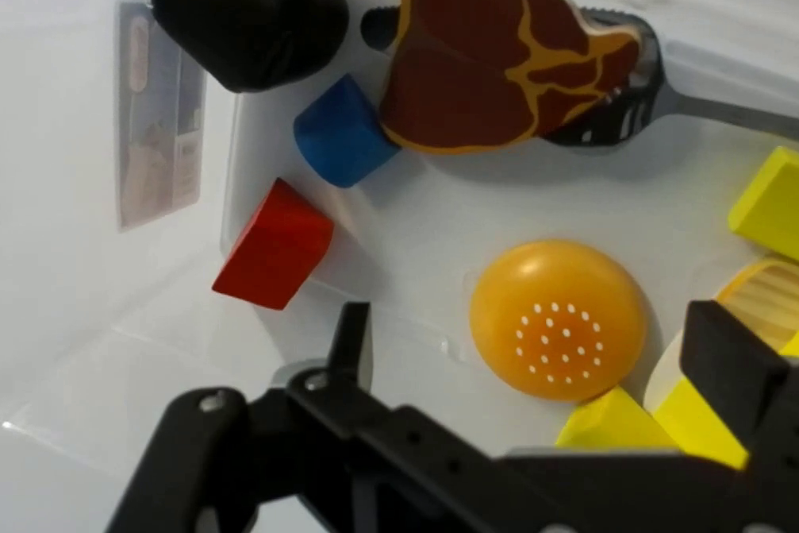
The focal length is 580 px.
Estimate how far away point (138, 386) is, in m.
0.349
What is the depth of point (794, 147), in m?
0.198
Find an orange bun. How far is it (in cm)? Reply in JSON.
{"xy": [557, 322], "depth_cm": 22.6}
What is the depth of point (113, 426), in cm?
37.2
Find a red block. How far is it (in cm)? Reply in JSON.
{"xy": [276, 245], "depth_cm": 23.1}
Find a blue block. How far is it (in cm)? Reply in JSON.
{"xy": [344, 133], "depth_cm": 21.9}
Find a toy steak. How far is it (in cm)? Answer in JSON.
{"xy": [483, 64], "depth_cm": 18.8}
